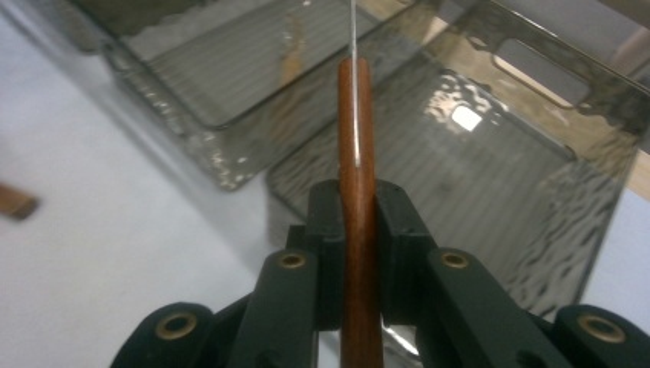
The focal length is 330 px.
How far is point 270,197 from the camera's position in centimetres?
16.6

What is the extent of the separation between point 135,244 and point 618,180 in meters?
0.30

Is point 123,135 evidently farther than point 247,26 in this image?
No

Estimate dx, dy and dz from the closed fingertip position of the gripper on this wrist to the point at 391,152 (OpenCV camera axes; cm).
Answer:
(4.7, -3.3, 16.6)

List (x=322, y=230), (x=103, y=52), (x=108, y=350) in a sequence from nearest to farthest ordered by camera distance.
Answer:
(x=322, y=230) → (x=108, y=350) → (x=103, y=52)

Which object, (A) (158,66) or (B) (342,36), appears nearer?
(A) (158,66)

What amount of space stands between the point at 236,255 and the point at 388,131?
16.2 cm

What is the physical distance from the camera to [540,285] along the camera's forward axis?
0.630 feet

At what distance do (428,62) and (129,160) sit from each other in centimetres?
25.4

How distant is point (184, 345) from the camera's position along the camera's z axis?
5.2 centimetres

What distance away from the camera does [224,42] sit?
31.2 cm

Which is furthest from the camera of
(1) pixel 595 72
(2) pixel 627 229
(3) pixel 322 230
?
(2) pixel 627 229

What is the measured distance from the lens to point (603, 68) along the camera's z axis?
0.25 metres

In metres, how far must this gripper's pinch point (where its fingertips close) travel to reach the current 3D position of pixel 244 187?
0.15

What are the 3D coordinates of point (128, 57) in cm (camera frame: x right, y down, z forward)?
(-11.6, -7.5, 19.6)

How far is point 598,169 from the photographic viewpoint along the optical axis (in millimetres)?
239

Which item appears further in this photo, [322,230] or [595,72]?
[595,72]

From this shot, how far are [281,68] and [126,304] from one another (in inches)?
8.81

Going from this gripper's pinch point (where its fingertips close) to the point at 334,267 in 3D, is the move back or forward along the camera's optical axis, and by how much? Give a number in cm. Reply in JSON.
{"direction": "back", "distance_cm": 4.0}

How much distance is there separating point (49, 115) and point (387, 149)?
0.26 metres

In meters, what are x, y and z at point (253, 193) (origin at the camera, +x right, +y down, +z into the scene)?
(-0.052, 0.007, 0.244)

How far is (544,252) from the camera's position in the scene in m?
0.22

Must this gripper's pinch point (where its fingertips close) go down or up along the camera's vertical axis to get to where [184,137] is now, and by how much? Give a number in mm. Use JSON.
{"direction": "up", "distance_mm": 37}

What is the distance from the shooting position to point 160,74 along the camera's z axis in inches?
11.15

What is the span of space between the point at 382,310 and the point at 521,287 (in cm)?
17.7

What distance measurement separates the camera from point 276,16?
34.1 cm

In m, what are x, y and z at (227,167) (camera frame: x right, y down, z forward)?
(-0.062, -0.010, 0.213)
